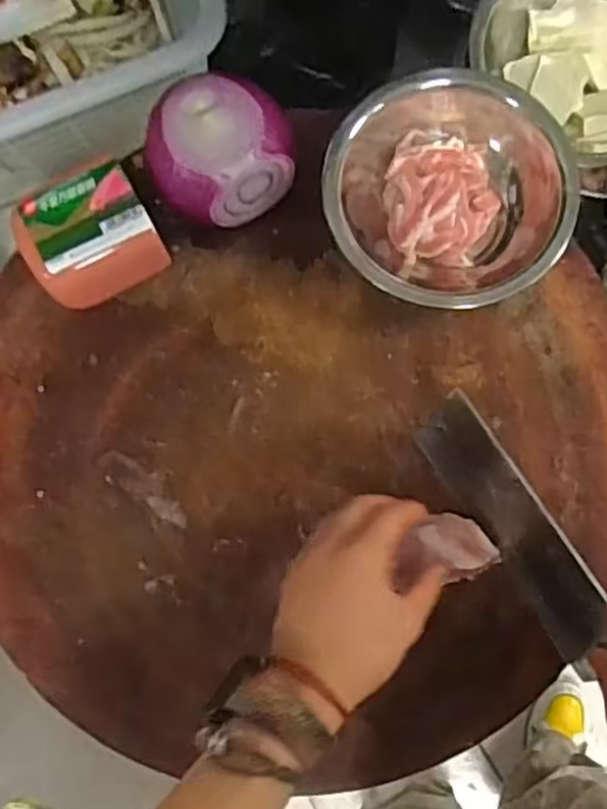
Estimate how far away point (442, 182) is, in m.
0.487
